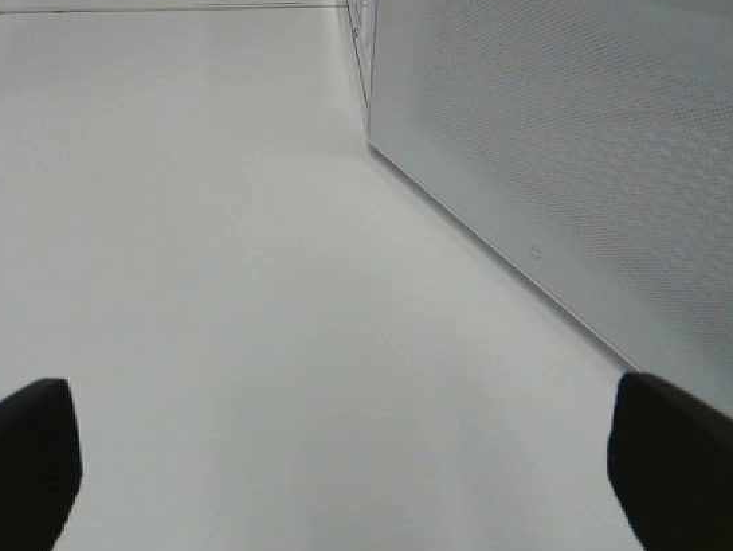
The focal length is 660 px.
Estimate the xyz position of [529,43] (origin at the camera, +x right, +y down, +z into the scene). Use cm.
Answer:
(8.5, -12.1, 34.5)

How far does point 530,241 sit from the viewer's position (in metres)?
0.420

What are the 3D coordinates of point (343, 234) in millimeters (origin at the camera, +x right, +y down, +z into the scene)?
(-17, -29, 469)

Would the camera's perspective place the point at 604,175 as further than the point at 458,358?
No

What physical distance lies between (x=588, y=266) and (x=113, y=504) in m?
0.288

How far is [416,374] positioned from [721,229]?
18.0cm

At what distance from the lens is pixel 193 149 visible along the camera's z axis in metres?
0.518

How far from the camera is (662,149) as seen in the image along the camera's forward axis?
0.309m

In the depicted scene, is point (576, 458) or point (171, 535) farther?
point (576, 458)

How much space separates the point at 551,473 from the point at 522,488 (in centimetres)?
1.9

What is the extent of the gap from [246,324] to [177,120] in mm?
216

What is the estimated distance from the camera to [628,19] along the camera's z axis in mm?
293

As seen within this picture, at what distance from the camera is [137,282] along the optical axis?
0.434 metres

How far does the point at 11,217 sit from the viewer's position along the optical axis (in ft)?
1.528

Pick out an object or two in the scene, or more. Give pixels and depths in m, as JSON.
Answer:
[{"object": "microwave door", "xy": [590, 160], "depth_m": 0.348}]

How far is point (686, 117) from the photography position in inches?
11.52

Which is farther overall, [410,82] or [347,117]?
[347,117]

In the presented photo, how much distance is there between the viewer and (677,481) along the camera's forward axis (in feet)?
0.342
